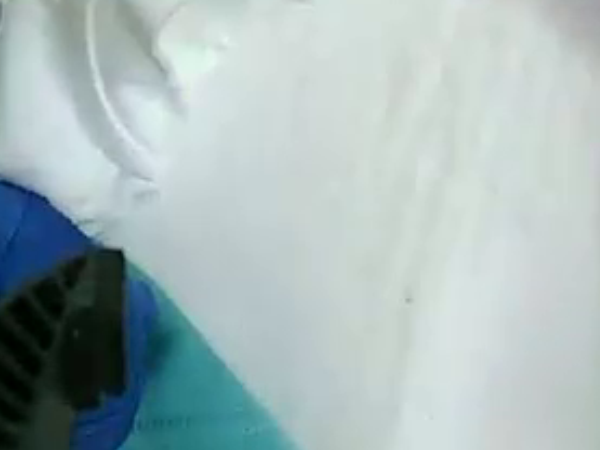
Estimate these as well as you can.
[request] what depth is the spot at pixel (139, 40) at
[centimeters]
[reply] That's 20.1 centimeters.
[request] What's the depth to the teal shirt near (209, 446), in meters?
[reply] 0.266 meters or so.
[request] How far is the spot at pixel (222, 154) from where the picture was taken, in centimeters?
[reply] I'd say 26.7 centimeters.
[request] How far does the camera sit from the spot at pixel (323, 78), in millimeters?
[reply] I'd estimate 262 millimeters.
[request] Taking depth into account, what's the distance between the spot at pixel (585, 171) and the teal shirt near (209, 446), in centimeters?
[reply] I'd say 12.2 centimeters.
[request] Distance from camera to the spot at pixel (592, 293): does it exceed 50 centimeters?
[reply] nope
